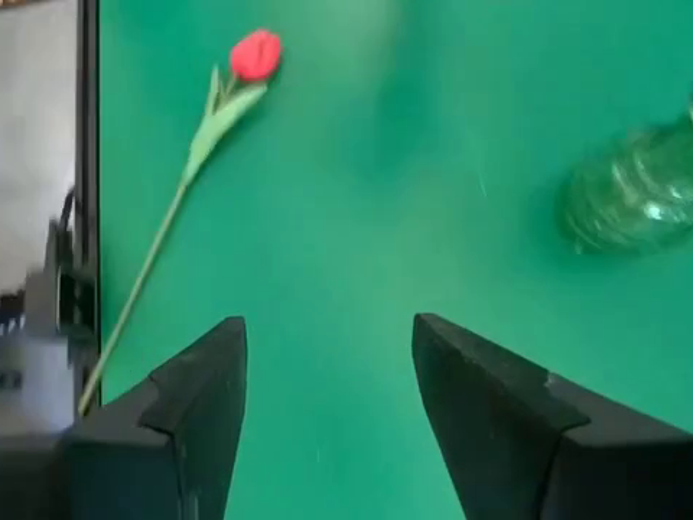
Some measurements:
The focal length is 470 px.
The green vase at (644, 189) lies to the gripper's right.
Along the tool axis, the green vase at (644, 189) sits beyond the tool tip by 6 in.
